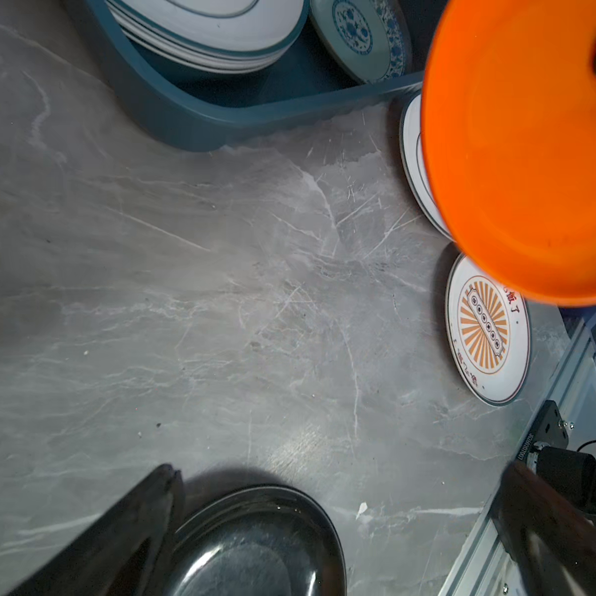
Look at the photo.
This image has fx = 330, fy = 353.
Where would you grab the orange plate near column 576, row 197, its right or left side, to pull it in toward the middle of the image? left
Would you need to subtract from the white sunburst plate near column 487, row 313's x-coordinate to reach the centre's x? yes
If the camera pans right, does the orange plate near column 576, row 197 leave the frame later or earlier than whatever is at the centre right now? later
